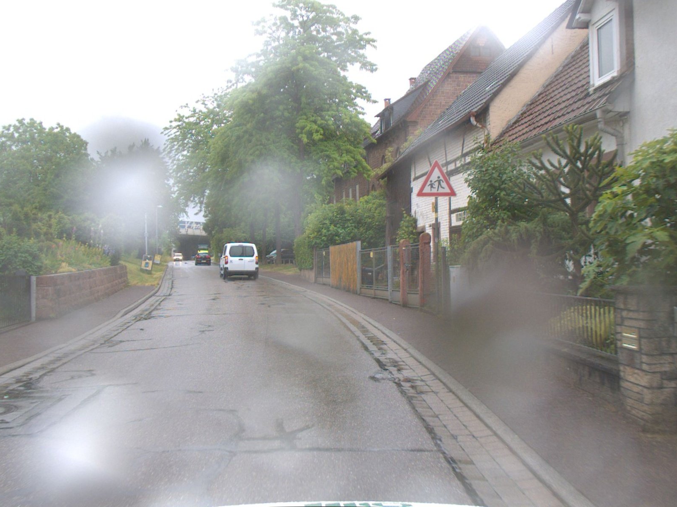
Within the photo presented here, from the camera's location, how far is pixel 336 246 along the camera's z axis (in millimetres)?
25822

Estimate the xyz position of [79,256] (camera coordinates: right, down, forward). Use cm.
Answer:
(-832, 9, 2179)

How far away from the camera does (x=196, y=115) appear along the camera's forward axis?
213 ft

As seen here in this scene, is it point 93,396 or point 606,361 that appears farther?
point 93,396

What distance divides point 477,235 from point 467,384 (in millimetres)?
4885

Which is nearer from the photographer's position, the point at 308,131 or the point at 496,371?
the point at 496,371

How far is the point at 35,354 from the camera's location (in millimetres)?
10313

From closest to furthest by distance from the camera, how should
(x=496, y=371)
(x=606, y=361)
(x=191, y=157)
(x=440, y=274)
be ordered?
(x=606, y=361)
(x=496, y=371)
(x=440, y=274)
(x=191, y=157)

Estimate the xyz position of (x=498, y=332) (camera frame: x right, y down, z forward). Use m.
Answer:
(2.37, 1.11, 10.20)

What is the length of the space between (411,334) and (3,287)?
9.75 meters

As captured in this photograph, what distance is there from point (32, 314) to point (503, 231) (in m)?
10.5

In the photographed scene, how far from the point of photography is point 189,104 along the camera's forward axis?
217 ft

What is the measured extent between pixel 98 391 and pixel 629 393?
5.40m

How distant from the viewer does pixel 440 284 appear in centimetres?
1419

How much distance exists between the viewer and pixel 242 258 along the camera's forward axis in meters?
33.9

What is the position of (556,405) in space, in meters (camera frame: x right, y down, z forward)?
(1.99, 1.32, 6.29)

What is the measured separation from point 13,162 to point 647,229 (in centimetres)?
6915

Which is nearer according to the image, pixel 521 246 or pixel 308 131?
pixel 521 246

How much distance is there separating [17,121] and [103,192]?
4187cm

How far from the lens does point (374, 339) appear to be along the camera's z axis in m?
11.3

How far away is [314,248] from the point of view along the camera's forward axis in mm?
30404

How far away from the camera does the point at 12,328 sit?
13.8 metres

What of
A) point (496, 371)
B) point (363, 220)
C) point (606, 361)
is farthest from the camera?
point (363, 220)
